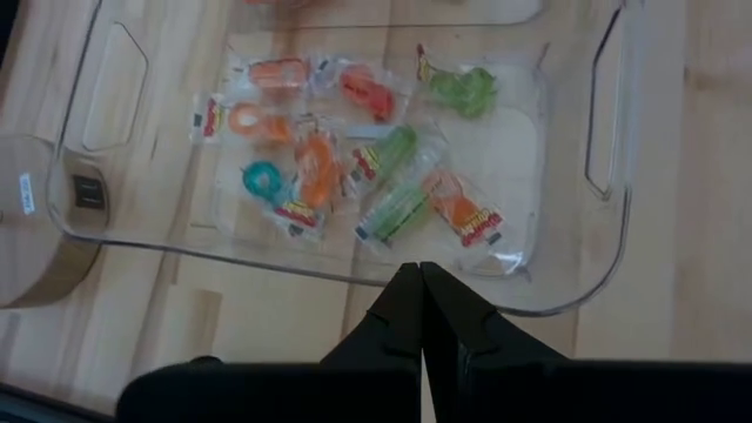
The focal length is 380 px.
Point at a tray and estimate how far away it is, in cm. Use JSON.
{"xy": [542, 153], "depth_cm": 23.5}
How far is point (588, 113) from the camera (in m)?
0.23
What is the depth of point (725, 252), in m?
0.20
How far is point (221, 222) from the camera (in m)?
0.28
